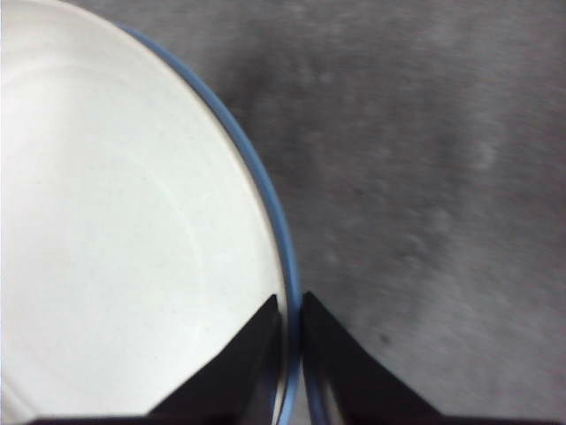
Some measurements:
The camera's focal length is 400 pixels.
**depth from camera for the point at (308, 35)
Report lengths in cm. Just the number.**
28.2

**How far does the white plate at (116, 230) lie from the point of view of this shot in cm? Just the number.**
16.2

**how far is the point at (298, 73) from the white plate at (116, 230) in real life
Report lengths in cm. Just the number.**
17.5

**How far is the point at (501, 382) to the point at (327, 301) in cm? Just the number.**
9.9

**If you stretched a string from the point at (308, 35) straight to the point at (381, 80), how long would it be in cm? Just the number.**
6.6

